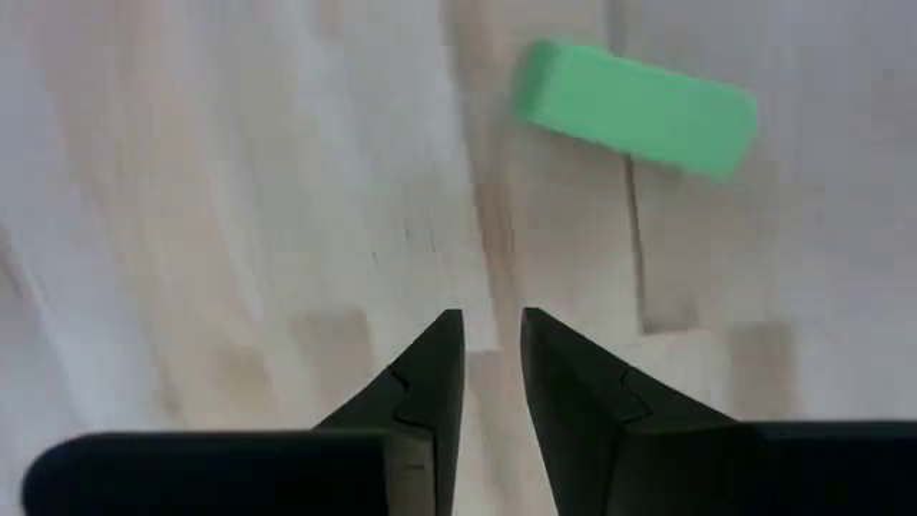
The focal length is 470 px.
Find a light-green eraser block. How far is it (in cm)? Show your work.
Position in the image: (677, 119)
Endpoints: (516, 74), (750, 139)
Apparent size = sqrt((750 - 516)^2 + (139 - 74)^2) = 243 px
Actual size: about 6.0 cm
Depth = focal length * actual size / apparent size = 470 * 6.0 / 243 = 11.6 cm
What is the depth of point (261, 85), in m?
0.14
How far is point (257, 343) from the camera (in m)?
0.16
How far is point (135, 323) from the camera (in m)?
0.17
